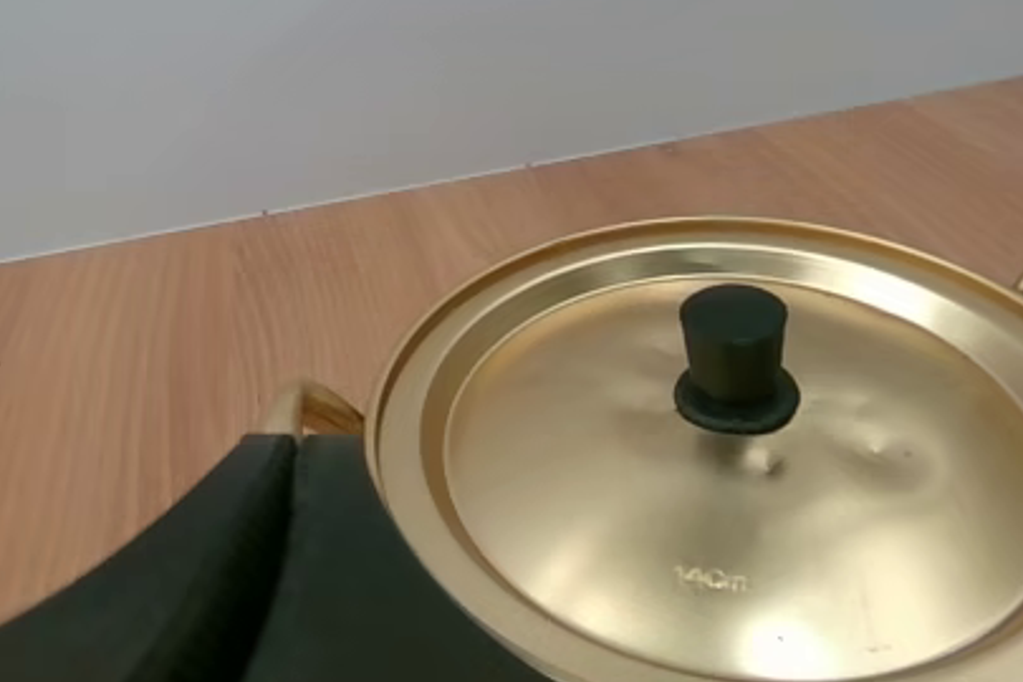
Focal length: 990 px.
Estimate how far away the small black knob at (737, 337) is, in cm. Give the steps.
Physical size ≈ 3.2 cm
Edge pixels: (737, 284), (737, 433)
Size in pixels = 433 − 284 = 149 px
Depth = focal length × physical size ÷ size in pixels = 990 × 3.2 ÷ 149 = 21.3 cm
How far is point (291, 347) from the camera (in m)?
0.389
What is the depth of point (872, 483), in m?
0.194
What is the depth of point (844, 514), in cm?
18.7
